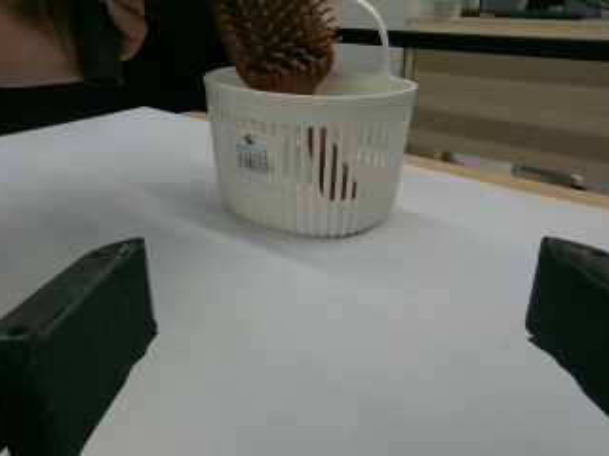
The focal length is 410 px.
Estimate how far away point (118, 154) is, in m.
0.460
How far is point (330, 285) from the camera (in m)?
0.253
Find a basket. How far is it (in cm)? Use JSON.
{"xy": [309, 147], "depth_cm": 26.9}
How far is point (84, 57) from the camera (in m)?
0.243
